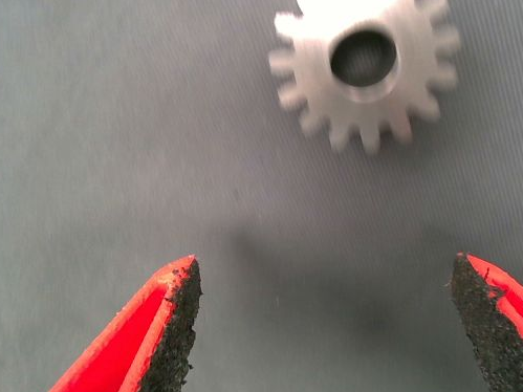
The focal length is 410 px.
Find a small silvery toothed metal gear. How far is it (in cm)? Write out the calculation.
Location: (364, 4)
Edge pixels: (275, 75), (454, 27)
Size in the image = sqrt((454 - 275)**2 + (75 - 27)**2) = 185 px
Physical size ~ 4.9 cm
Distance from the camera = focal length * physical size / size in the image = 410 * 4.9 / 185 = 10.9 cm
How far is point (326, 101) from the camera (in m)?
0.112
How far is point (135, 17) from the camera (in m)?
0.112
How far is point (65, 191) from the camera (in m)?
0.132
